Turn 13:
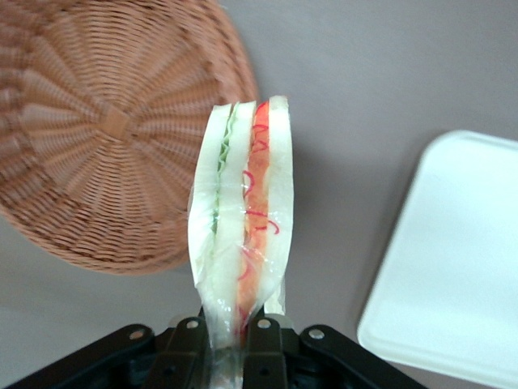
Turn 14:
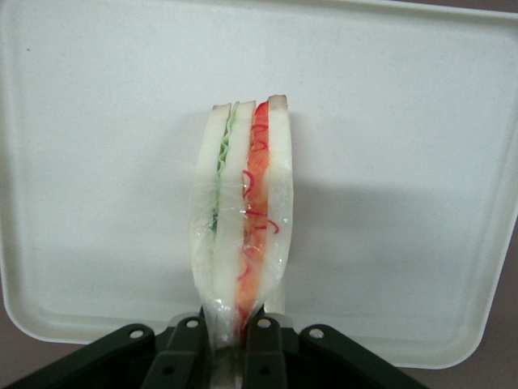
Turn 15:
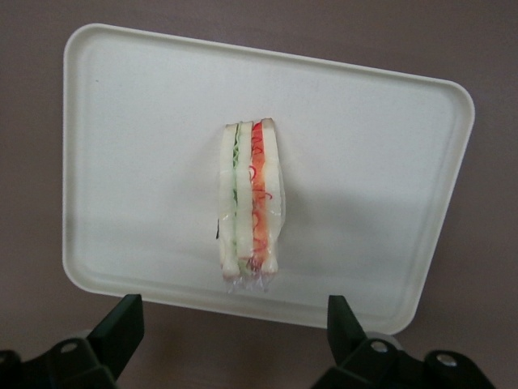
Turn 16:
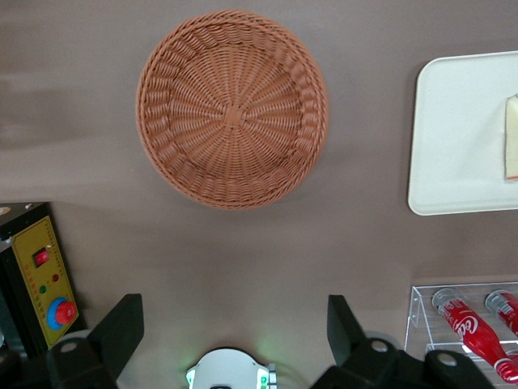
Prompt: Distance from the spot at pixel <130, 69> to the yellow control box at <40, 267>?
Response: approx. 38.1 cm

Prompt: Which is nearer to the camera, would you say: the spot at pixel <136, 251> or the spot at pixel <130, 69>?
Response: the spot at pixel <130, 69>

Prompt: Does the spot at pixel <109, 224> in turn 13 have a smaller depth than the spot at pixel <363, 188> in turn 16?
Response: yes

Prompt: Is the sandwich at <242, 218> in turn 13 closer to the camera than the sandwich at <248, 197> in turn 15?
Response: yes

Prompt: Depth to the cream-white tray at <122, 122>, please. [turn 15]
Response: approx. 30.4 cm

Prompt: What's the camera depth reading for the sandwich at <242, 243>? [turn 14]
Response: approx. 13.9 cm

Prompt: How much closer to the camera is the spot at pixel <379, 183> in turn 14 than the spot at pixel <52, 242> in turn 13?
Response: 8.9 cm

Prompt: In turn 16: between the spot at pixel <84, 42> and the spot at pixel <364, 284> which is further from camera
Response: the spot at pixel <364, 284>

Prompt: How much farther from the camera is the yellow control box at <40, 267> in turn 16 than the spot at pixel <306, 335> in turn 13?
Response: 44.5 cm

